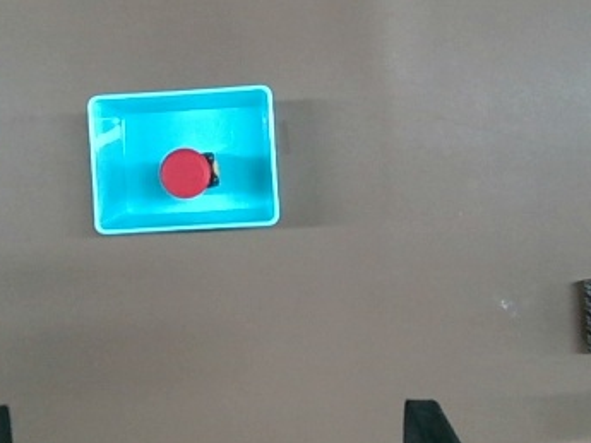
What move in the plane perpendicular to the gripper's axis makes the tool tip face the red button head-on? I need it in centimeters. 4.2 cm left, then 3.2 cm up
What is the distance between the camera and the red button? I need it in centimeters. ~50.8 cm
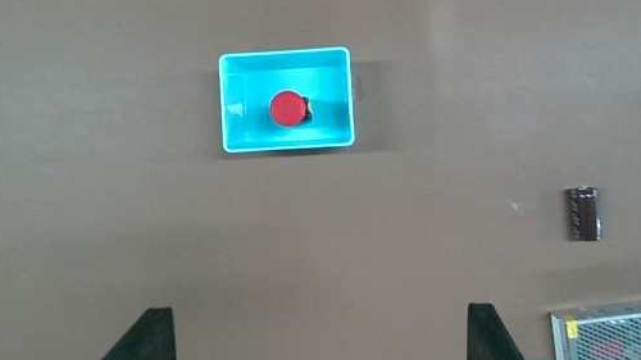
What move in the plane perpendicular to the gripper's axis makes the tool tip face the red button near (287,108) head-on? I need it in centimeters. 6.3 cm left, then 5.2 cm up
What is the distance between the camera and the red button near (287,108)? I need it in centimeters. ~53.6 cm
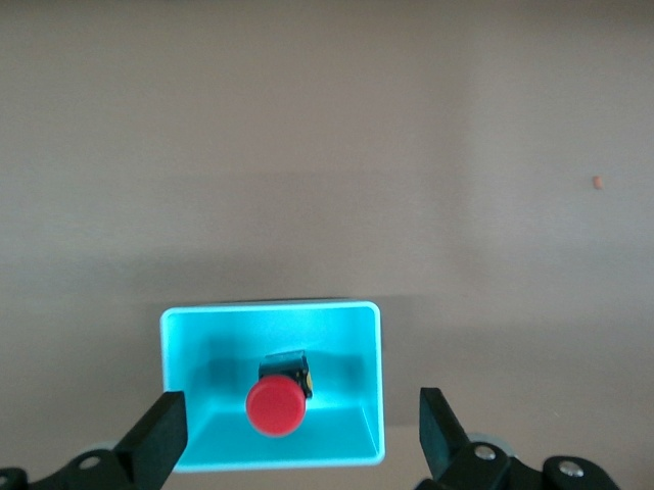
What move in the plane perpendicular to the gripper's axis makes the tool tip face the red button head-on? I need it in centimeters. 2.4 cm left, then 4.5 cm down
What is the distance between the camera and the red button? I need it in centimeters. ~25.1 cm
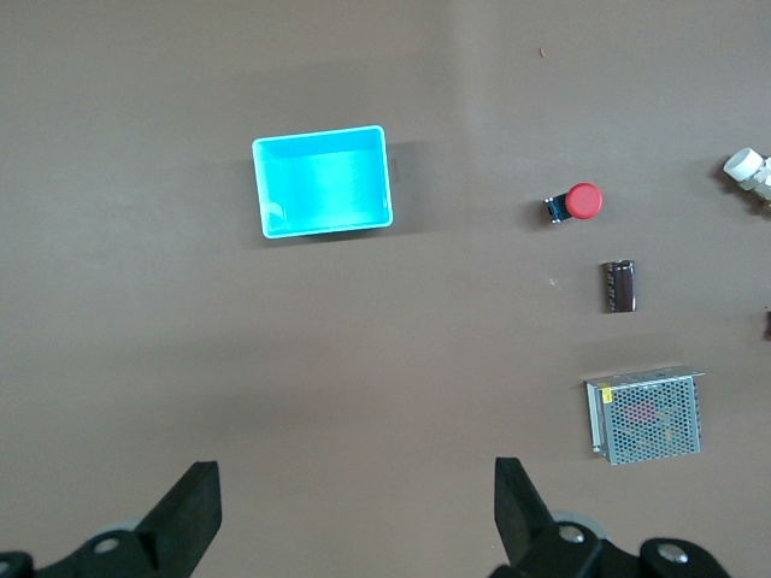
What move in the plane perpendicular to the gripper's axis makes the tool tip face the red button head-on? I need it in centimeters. 21.7 cm right, then 13.5 cm up
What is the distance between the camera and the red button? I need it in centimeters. ~49.3 cm
